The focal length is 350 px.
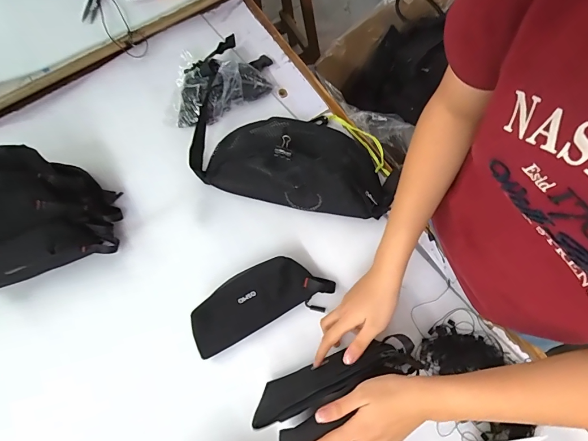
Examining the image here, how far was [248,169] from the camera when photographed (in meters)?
0.546

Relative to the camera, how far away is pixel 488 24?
0.852 feet

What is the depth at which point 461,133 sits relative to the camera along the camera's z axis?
1.219ft

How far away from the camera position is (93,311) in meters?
0.564

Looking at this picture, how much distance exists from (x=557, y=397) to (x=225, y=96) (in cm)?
59.5

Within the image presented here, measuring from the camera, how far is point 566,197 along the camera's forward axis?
8.36 inches

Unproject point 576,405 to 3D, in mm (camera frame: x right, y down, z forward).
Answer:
(252, 165, 285)

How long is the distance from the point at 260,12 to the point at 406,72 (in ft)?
1.558

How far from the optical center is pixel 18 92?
0.653 metres

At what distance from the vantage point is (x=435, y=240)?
1.777ft

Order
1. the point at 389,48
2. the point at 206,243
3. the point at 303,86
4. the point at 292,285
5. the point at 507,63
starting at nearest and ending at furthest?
1. the point at 507,63
2. the point at 292,285
3. the point at 206,243
4. the point at 303,86
5. the point at 389,48

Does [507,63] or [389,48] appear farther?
[389,48]

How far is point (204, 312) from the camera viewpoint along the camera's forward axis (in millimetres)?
490

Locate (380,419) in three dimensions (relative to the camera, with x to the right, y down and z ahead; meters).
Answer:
(0.096, 0.221, 0.375)

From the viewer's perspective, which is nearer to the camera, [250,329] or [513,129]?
[513,129]

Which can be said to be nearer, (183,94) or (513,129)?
(513,129)

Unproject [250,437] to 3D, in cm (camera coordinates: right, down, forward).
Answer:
(-6.1, 31.1, 50.4)

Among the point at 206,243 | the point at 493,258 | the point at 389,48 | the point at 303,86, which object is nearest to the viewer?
the point at 493,258

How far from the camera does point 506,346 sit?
479mm

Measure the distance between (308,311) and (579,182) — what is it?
0.392 metres

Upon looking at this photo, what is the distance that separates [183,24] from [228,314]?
0.555 m

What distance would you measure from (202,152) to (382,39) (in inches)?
26.41

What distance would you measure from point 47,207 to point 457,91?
1.816 ft
